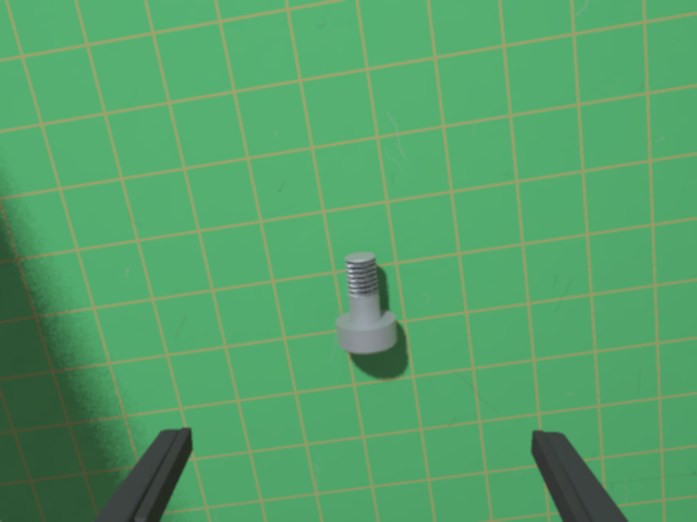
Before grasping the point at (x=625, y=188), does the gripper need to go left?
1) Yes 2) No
2
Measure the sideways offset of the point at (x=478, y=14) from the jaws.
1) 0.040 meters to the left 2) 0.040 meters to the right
2
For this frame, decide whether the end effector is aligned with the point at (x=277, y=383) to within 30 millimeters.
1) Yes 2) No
2
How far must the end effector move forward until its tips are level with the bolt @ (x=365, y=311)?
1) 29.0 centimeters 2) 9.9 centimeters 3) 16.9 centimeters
2
